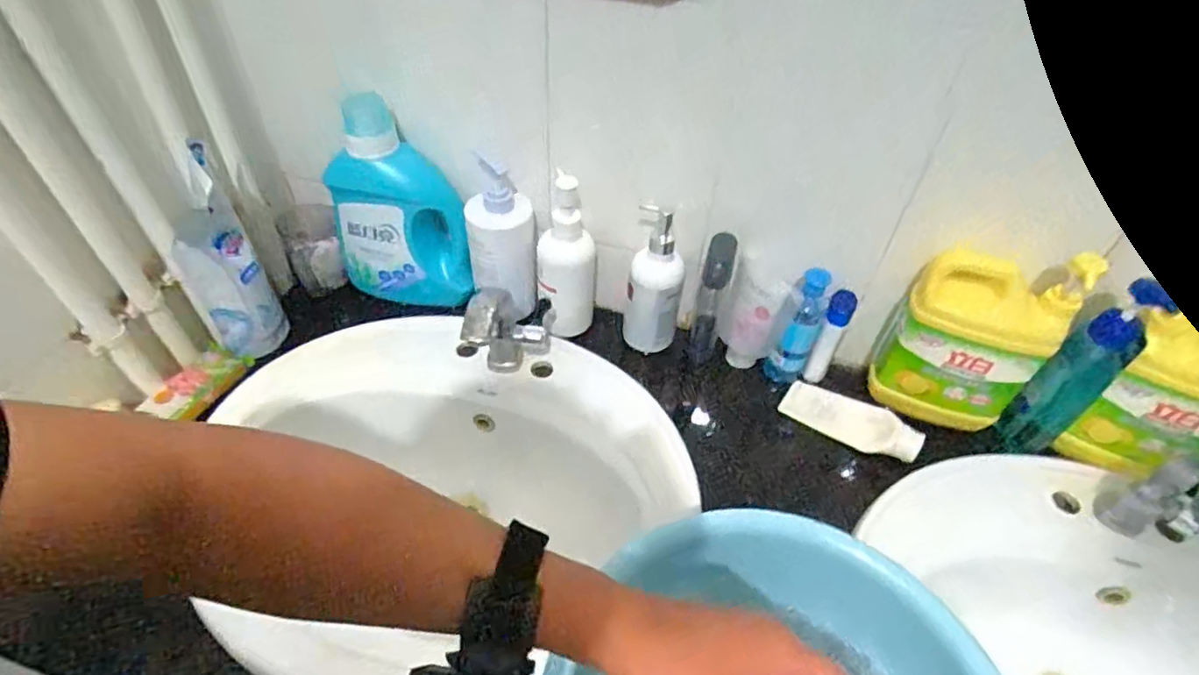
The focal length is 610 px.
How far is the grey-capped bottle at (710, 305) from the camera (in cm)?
73.7
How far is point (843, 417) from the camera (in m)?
0.71
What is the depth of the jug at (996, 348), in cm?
66.9
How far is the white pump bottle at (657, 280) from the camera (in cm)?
75.6
